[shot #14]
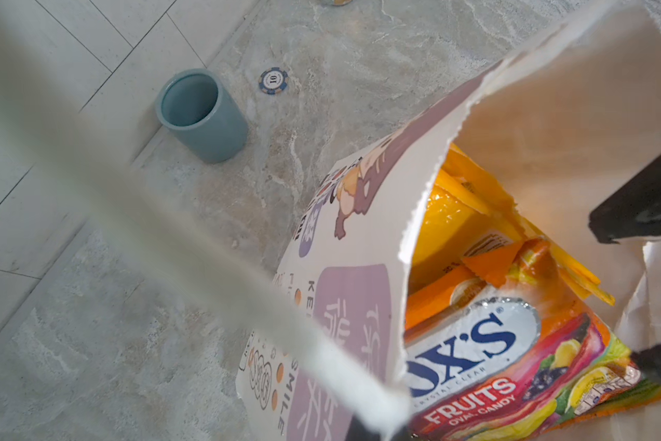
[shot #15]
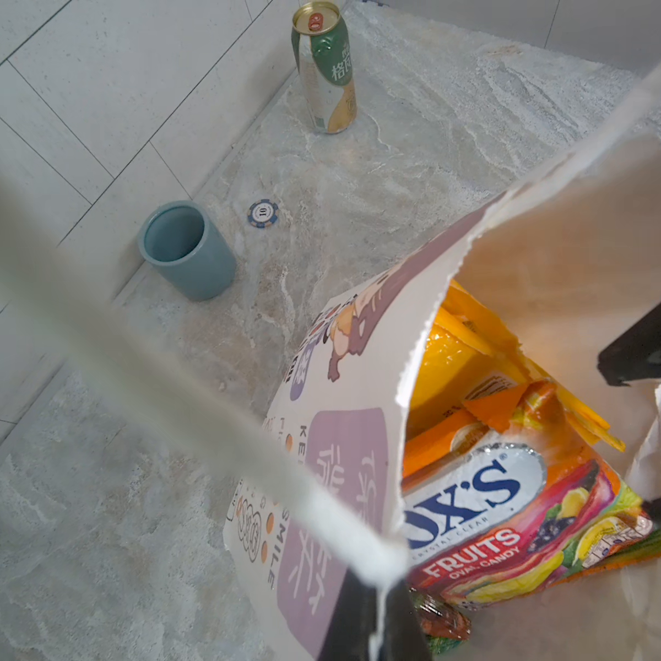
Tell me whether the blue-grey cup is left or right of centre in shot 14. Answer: left
